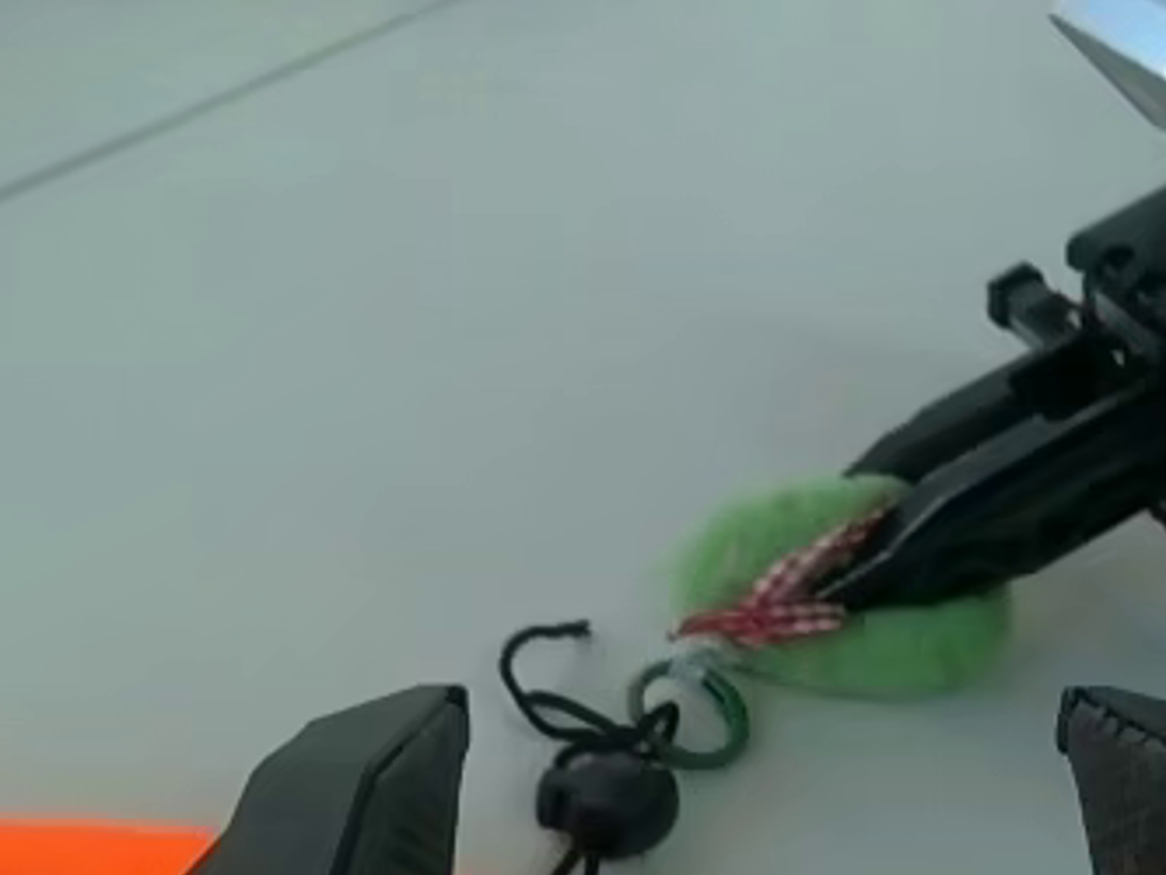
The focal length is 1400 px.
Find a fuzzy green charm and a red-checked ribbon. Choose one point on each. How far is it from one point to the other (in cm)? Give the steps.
Fuzzy green charm: pixel (894, 649), depth: about 25.0 cm
Red-checked ribbon: pixel (775, 614), depth: about 24.2 cm
Gap in the image plane: about 2.3 cm
Depth gap = 25.0 - 24.2 = 0.8 cm
Total distance = sqrt(gap in the image plane^2 + depth gap^2) = sqrt(2.3^2 + 0.8^2) = 2.4 cm
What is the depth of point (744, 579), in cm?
24.5
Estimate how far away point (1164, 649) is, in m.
0.274
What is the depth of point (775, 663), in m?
0.248
